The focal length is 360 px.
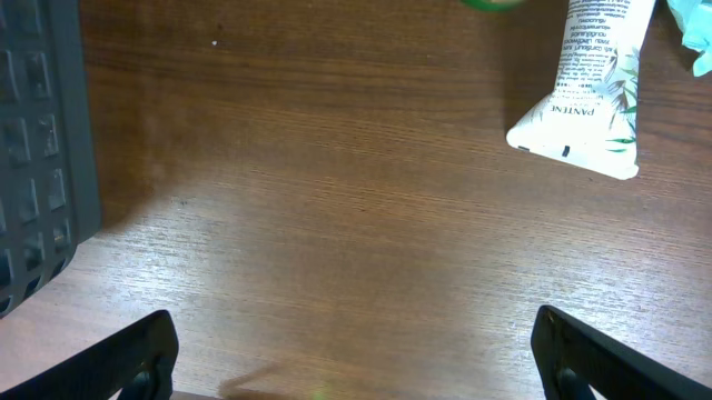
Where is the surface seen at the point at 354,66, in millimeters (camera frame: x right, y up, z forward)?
(-2, 92, 247)

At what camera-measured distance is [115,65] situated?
0.857 ft

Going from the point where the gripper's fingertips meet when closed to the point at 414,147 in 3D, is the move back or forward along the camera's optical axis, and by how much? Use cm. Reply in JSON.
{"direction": "forward", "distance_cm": 16.5}

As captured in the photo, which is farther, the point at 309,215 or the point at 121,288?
the point at 121,288

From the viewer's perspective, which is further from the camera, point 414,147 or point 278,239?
point 278,239

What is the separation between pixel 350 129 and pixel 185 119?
0.12 meters

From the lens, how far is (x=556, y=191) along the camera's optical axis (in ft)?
0.86

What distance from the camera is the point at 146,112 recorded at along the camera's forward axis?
27.0 centimetres

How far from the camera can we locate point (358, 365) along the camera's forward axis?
32.7cm

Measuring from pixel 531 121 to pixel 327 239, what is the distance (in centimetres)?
16.8

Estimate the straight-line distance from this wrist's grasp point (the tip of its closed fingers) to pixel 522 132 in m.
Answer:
0.19

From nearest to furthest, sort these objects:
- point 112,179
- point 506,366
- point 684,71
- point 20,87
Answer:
point 20,87 → point 684,71 → point 112,179 → point 506,366

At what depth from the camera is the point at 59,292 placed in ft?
1.09

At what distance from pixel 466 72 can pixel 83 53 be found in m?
0.27

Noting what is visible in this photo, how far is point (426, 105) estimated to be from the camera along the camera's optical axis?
0.25m

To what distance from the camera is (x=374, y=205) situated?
0.28 metres

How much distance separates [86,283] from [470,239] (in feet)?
1.12

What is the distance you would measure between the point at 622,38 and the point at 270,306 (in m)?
0.31

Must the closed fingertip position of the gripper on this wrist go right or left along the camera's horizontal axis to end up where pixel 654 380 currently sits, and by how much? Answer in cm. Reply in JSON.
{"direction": "right", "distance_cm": 5.0}

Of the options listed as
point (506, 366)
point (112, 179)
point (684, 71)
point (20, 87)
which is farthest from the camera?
point (506, 366)

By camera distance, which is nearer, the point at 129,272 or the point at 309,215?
the point at 309,215

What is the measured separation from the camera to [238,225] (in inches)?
11.56

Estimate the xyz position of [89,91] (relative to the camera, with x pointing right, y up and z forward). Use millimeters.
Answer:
(-201, 82, 269)

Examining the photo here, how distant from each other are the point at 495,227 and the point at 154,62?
0.28 m

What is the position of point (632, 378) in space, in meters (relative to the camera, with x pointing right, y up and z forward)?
(0.047, -0.030, 0.061)

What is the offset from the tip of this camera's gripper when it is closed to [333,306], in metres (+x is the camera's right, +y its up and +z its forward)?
(-0.020, -0.057, 0.215)

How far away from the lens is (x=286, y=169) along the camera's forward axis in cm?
27.5
